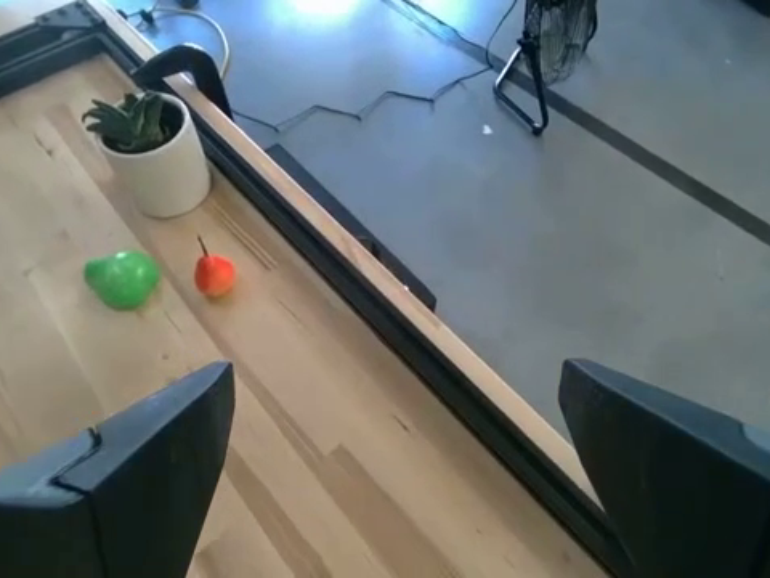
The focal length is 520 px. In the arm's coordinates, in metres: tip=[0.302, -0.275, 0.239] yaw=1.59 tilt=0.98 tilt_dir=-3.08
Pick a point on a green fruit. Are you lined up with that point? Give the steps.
Green fruit: pixel (125, 278)
Spot straight below the gripper: (400, 556)
Offset right in the picture ≈ -0.203 m
Offset up in the picture ≈ 0.188 m
Picture right, in the arm's axes = (cos(yaw), sin(yaw)) = (cos(1.59), sin(1.59)) = (-0.019, 1.000)
Picture up, in the arm's axes = (-sin(yaw), cos(yaw)) = (-1.000, -0.019)
Move = offset right × picture right + offset up × picture up = -0.203 × (-0.019, 1.000) + 0.188 × (-1.000, -0.019) = (-0.184, -0.207) m
Goal = tip + move = (0.302, -0.275) + (-0.184, -0.207) = (0.118, -0.482) m
Length of the move = √((-0.184)² + (-0.207)²) = 0.277 m
Lined up (within 0.02 m)? 0.277 ≥ 0.02, so no
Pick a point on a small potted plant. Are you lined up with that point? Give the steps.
Small potted plant: pixel (148, 146)
Spot straight below the gripper: (400, 556)
Offset right in the picture ≈ -0.189 m
Offset up in the picture ≈ 0.282 m
Picture right, in the arm's axes = (cos(yaw), sin(yaw)) = (cos(1.59), sin(1.59)) = (-0.019, 1.000)
Picture up, in the arm's axes = (-sin(yaw), cos(yaw)) = (-1.000, -0.019)
Move = offset right × picture right + offset up × picture up = -0.189 × (-0.019, 1.000) + 0.282 × (-1.000, -0.019) = (-0.278, -0.194) m
Goal = tip + move = (0.302, -0.275) + (-0.278, -0.194) = (0.024, -0.469) m
Length of the move = √((-0.278)² + (-0.194)²) = 0.339 m
Lined up (within 0.02 m)? 0.339 ≥ 0.02, so no
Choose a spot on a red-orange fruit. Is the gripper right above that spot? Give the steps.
Red-orange fruit: pixel (215, 273)
Spot straight below the gripper: (400, 556)
Offset right in the picture ≈ -0.131 m
Offset up in the picture ≈ 0.189 m
Picture right, in the arm's axes = (cos(yaw), sin(yaw)) = (cos(1.59), sin(1.59)) = (-0.019, 1.000)
Picture up, in the arm's axes = (-sin(yaw), cos(yaw)) = (-1.000, -0.019)
Move = offset right × picture right + offset up × picture up = -0.131 × (-0.019, 1.000) + 0.189 × (-1.000, -0.019) = (-0.187, -0.135) m
Goal = tip + move = (0.302, -0.275) + (-0.187, -0.135) = (0.115, -0.410) m
Length of the move = √((-0.187)² + (-0.135)²) = 0.231 m
Lined up (within 0.02 m)? 0.231 ≥ 0.02, so no
